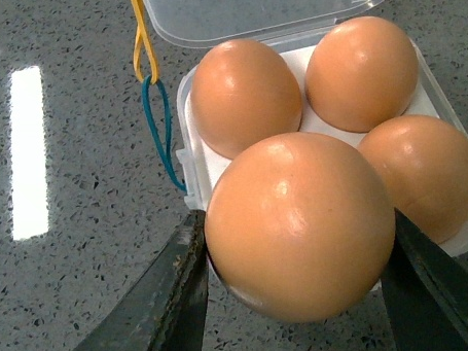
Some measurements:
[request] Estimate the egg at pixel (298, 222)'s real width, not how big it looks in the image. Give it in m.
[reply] 0.04 meters
